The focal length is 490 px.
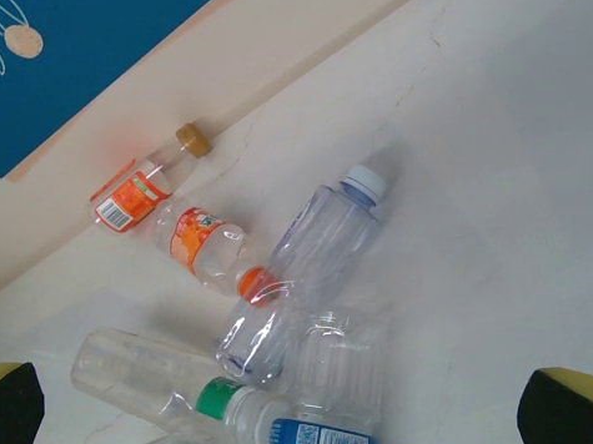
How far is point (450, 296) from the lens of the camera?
1.082 feet

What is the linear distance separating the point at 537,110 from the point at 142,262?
1.379 feet

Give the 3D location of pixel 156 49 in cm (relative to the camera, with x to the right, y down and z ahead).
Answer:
(-14.3, -17.7, 49.1)

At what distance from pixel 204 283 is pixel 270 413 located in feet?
0.483

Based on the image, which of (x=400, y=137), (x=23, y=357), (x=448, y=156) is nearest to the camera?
(x=448, y=156)

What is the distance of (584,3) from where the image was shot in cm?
36.9

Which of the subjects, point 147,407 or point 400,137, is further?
point 400,137

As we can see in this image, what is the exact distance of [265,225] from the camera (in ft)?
1.521

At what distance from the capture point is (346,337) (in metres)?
0.303

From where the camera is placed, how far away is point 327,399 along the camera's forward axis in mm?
286

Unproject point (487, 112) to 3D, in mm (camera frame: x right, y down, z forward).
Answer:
(145, -83, 376)

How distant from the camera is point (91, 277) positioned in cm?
60.5

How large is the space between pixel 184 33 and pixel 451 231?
1.062 feet

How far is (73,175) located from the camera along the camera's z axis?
23.82 inches

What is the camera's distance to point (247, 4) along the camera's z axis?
470 mm

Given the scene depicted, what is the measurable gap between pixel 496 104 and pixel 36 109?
46.2cm

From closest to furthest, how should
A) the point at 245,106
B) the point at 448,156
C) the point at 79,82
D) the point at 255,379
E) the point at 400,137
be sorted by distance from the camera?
1. the point at 255,379
2. the point at 448,156
3. the point at 400,137
4. the point at 79,82
5. the point at 245,106

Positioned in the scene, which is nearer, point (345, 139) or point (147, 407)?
point (147, 407)

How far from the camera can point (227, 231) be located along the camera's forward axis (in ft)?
1.410

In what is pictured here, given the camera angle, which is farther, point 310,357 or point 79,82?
point 79,82

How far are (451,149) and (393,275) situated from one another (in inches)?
4.25

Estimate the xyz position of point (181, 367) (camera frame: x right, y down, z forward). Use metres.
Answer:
(-0.090, 0.113, 0.380)
